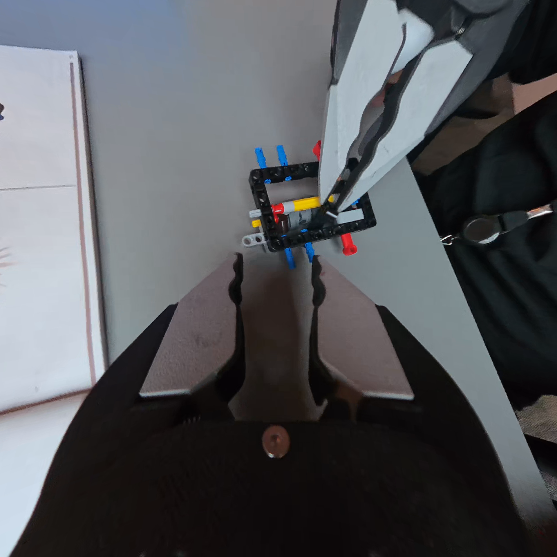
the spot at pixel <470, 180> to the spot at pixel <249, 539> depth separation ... 23 centimeters.
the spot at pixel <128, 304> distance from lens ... 15 centimeters.
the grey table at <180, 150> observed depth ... 19 centimeters.
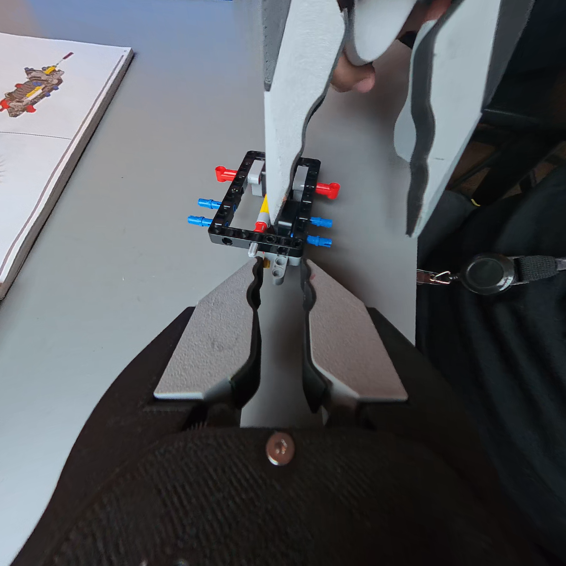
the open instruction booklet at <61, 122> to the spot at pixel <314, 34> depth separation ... 11 centimeters.
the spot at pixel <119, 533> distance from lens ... 4 centimeters.
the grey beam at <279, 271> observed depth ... 13 centimeters.
